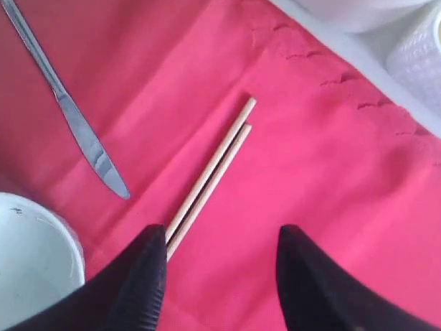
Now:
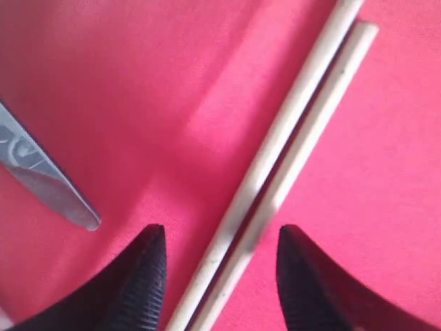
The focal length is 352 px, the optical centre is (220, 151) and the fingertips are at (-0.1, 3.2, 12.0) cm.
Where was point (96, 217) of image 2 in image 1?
[127, 193]
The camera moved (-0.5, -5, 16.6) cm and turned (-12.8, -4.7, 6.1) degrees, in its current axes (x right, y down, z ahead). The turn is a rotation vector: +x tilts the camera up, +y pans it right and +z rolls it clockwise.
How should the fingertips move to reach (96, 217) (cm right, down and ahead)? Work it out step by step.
Same point in image 1: (127, 193)
Lens distortion: small
Without the rotation = (127, 193) rotated by (12.8, 4.7, -6.1) degrees = (158, 122)
Parallax in y = 122 - 217 = -95 px
Pixels from centre = 122 - 151 = -29 px
Depth = (focal length * move down - pixels from centre * move ahead) / parallax = (352 * (-5) - (-29) * 16.6) / (-95) = (-1760 - (-481.4)) / (-95) = -1278.6 / (-95) = 13.5 cm
Right of the camera = (x - centre x) * depth / focal length = (96 - 220) * 13.5 / 352 = -4.8 cm
Down from the camera = (y - centre y) * depth / focal length = (217 - 151) * 13.5 / 352 = 2.5 cm
Offset = (right, down, depth) - fingertips = (-4.8, 2.5, 13.5) - (-0.1, 3.2, 12.0) = (-4.7, -0.7, 1.5) cm
Between the fingers? no
